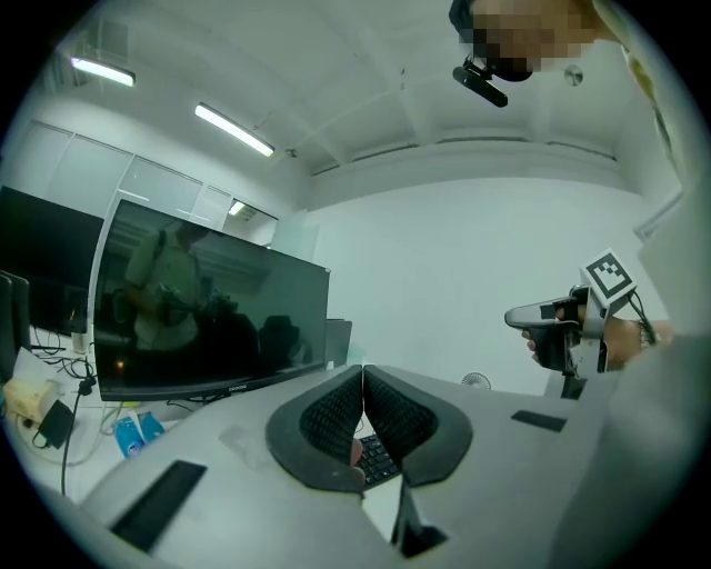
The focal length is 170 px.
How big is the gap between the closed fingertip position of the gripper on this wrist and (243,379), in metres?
0.39

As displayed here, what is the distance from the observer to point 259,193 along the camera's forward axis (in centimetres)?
234.8

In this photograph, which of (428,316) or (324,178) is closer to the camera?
(428,316)

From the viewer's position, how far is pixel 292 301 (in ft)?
1.53

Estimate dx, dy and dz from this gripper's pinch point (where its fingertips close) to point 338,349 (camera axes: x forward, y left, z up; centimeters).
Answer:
(65.9, 10.4, -26.5)

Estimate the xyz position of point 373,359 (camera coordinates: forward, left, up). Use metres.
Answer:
(1.578, -0.155, -0.761)

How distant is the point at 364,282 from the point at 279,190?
2.38 meters

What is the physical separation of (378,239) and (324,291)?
1.40m

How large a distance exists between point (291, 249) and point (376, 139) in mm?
2164

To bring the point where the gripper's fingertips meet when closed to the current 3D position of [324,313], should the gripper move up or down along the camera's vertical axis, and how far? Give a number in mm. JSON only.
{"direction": "down", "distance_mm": 55}

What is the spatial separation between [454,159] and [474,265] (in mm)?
1506

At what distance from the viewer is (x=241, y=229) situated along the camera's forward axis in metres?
4.22

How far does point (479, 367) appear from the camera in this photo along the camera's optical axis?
1080mm

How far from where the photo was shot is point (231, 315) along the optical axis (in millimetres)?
317

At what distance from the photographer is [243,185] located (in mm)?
2103

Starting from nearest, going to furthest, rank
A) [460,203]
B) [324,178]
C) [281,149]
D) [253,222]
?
[460,203], [281,149], [324,178], [253,222]

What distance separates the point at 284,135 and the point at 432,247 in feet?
9.65

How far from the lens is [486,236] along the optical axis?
1.23 meters

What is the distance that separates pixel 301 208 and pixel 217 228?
5.345ft

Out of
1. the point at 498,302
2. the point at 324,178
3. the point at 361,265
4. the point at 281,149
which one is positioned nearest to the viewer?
the point at 498,302

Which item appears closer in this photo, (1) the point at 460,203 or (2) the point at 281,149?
(1) the point at 460,203

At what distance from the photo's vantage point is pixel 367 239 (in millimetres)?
1918

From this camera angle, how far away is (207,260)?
0.910ft

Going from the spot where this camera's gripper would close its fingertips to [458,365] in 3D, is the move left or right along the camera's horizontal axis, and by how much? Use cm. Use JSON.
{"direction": "right", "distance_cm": 81.0}

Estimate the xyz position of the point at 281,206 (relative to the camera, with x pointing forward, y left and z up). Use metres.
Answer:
(2.723, 1.386, 1.397)

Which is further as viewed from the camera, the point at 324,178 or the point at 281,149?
the point at 324,178

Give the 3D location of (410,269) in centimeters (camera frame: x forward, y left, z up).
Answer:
(156.5, -50.2, 13.2)
